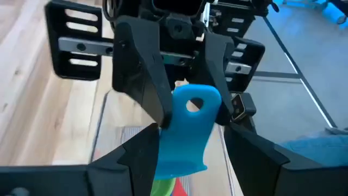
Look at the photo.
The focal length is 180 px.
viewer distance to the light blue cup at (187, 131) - 4.1 in
